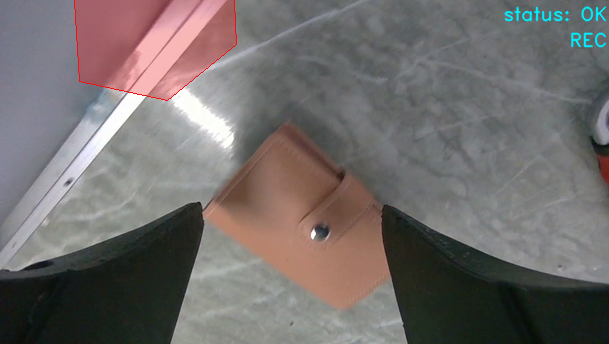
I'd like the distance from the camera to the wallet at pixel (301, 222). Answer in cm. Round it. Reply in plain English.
Depth: 16 cm.
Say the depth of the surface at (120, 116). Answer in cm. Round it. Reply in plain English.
I'd estimate 17 cm.
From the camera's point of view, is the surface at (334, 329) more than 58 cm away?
no
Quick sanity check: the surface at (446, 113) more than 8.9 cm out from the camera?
yes
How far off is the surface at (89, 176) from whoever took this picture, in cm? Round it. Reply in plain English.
19 cm.
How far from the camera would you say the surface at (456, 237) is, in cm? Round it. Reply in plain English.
Around 20 cm.
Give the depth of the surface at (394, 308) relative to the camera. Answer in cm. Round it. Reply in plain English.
Maybe 23 cm.
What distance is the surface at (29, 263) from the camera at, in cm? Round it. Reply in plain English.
23 cm.
